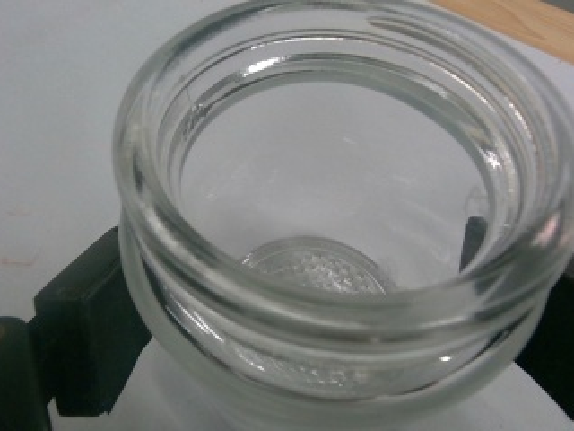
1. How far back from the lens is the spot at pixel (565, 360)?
7.3 centimetres from the camera.
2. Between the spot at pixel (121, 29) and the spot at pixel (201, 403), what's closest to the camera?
Closer: the spot at pixel (201, 403)
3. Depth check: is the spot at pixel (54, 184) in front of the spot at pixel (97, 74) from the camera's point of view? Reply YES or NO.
YES
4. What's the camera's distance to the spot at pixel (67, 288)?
I'd estimate 6.5 centimetres.
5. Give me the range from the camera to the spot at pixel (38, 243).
The depth is 15.6 centimetres.
